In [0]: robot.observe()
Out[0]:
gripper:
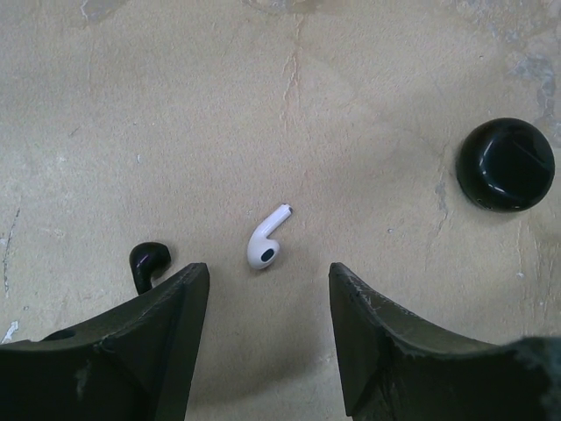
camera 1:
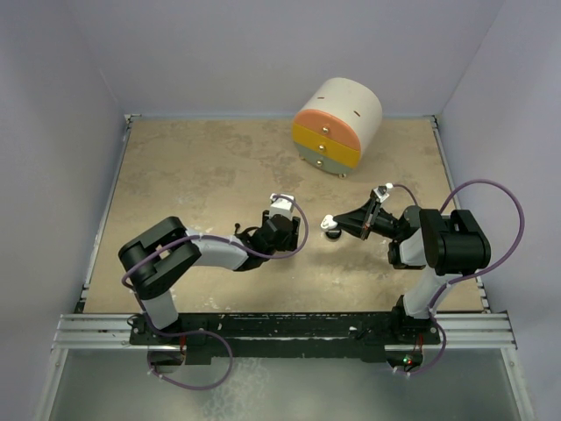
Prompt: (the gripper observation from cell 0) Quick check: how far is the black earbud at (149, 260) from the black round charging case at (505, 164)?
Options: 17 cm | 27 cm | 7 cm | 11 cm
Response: 17 cm

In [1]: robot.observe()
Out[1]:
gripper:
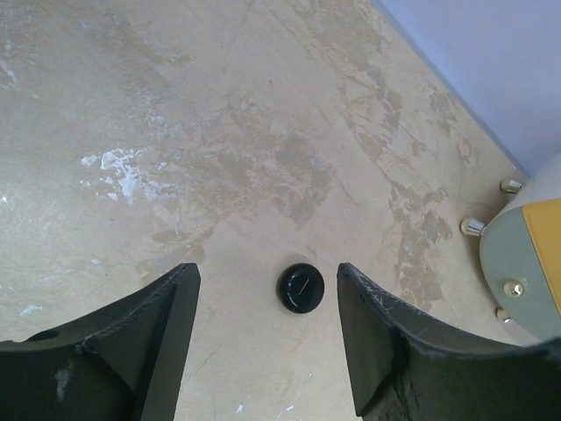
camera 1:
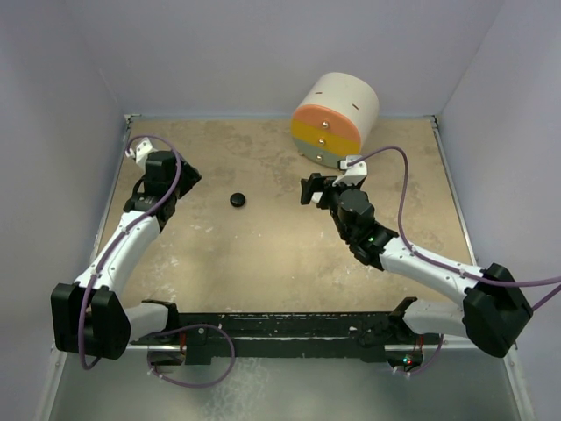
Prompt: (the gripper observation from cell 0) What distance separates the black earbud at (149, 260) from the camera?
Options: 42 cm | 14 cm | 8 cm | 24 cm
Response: 14 cm

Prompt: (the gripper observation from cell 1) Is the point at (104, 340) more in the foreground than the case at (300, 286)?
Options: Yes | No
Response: Yes

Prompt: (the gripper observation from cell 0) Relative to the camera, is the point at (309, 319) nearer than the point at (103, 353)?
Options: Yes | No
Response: No

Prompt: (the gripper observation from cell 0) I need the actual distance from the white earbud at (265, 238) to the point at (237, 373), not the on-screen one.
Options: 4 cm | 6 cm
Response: 6 cm

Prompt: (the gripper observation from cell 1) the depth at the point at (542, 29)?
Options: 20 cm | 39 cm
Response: 39 cm

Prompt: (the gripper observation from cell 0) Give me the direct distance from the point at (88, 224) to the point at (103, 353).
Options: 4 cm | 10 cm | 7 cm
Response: 10 cm

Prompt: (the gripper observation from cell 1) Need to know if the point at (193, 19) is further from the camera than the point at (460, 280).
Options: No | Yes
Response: No

